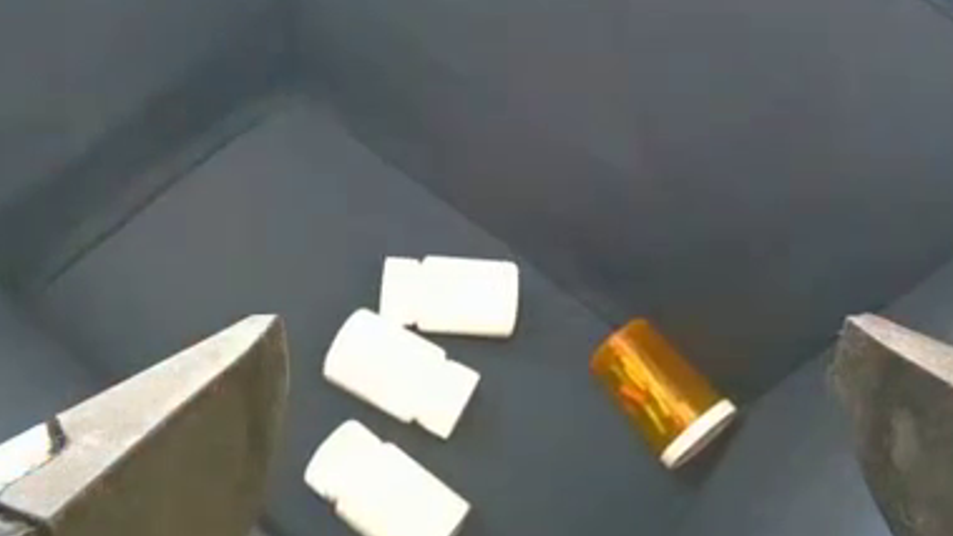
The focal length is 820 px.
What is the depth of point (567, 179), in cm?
42.7
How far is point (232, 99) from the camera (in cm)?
47.7
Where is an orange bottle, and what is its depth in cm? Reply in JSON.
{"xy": [660, 388], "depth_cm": 41.5}
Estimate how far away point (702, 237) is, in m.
0.389
